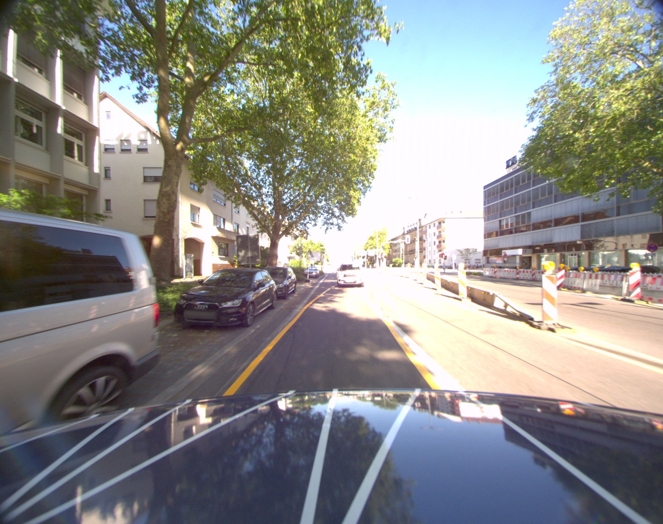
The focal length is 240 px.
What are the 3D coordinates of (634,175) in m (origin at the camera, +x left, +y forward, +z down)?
(-23.08, 18.30, -6.58)

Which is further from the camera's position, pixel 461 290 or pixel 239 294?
pixel 461 290

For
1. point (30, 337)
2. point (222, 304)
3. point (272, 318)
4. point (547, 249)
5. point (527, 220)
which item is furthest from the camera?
point (527, 220)

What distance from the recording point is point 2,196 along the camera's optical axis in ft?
34.0

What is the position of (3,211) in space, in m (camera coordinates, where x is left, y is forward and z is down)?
(11.16, 8.55, -1.69)

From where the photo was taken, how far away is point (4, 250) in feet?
5.40

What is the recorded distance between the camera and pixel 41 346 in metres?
1.72

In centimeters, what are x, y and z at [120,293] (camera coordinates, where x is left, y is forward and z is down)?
(207, 243, 31)

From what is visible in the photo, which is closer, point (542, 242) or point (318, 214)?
point (318, 214)

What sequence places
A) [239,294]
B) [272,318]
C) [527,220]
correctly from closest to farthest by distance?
[239,294], [272,318], [527,220]

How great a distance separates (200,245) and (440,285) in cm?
2442

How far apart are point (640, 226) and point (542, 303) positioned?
104 feet

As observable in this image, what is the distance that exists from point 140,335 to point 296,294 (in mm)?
11059

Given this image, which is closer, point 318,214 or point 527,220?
point 318,214

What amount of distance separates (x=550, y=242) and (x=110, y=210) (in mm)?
51301

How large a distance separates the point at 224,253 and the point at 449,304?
91.3 ft

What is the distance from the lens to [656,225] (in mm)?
22215

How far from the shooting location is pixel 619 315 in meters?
6.87

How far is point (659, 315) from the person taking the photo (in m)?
7.00

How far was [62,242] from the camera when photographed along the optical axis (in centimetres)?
205

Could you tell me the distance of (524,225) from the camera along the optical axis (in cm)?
3813

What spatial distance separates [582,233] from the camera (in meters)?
29.0

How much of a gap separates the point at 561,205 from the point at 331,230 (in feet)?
102
